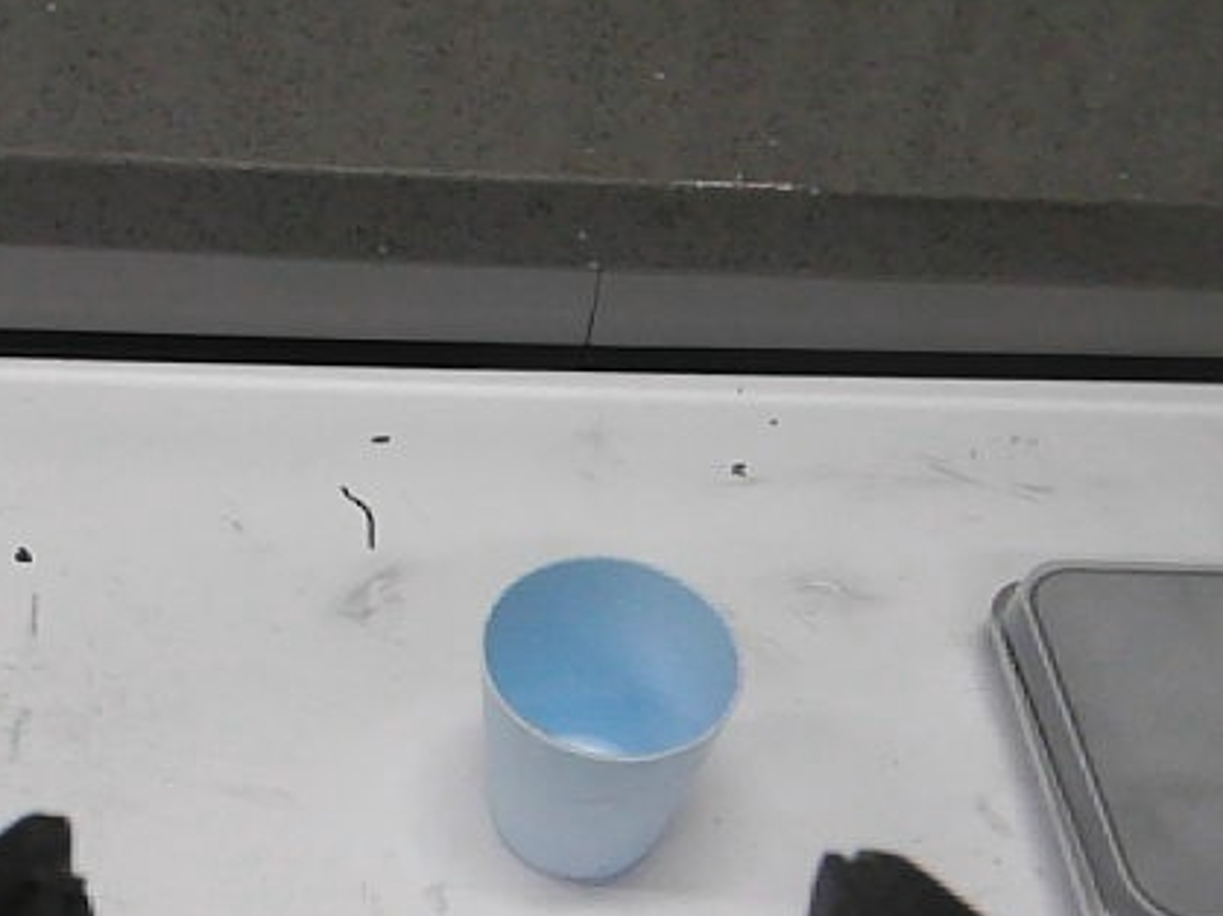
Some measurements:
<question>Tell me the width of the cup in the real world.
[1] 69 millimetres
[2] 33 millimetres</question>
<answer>1</answer>
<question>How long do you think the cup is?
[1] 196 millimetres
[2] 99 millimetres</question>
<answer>2</answer>
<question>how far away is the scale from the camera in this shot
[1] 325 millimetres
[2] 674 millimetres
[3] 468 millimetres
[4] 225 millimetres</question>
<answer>3</answer>
